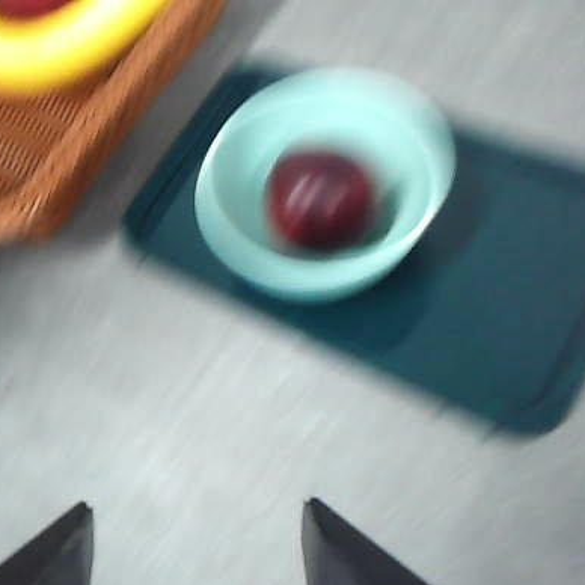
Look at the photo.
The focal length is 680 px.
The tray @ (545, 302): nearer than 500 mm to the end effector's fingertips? yes
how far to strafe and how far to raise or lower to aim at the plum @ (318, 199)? right: 61 mm / up: 24 mm
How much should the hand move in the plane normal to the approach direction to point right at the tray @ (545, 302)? right: 177 mm / down: 26 mm
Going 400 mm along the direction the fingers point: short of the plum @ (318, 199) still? no
